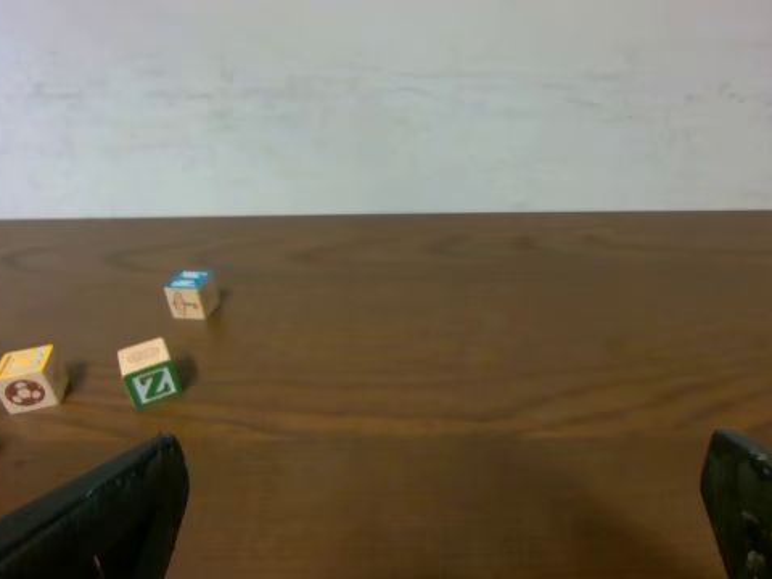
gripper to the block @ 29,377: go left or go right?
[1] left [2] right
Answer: 1
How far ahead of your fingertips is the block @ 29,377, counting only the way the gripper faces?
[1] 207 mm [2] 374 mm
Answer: 1
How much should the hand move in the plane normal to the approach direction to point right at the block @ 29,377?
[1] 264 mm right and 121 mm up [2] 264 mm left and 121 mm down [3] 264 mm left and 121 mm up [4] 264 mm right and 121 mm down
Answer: 2
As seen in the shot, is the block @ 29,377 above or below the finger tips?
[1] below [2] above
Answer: 2
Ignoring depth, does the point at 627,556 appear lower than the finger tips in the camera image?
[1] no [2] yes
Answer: 2
